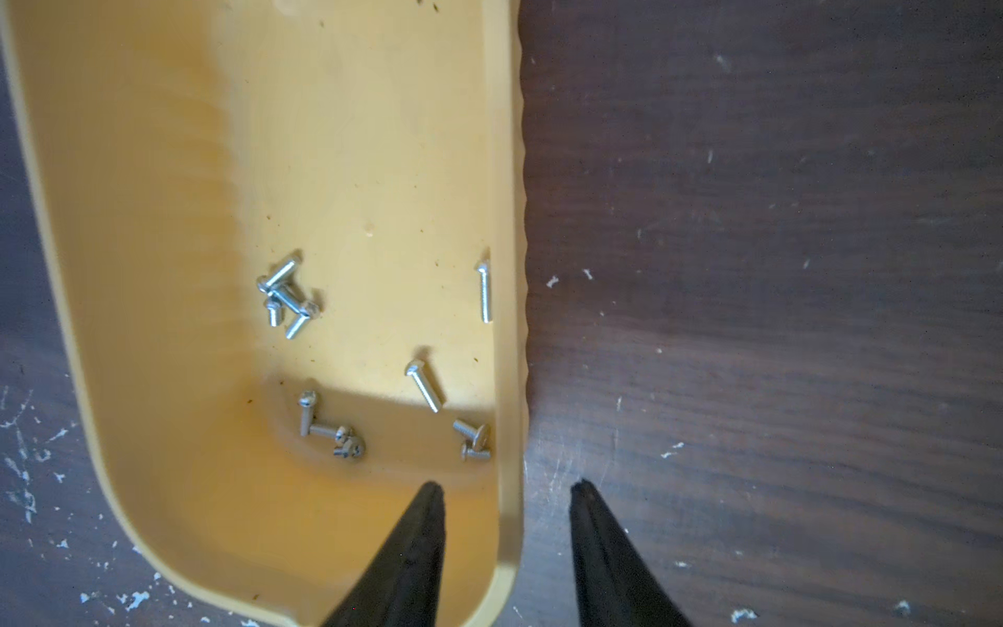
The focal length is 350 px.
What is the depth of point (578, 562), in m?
0.090
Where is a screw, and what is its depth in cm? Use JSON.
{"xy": [416, 369], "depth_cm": 16.1}
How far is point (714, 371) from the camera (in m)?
0.133
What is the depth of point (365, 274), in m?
0.163
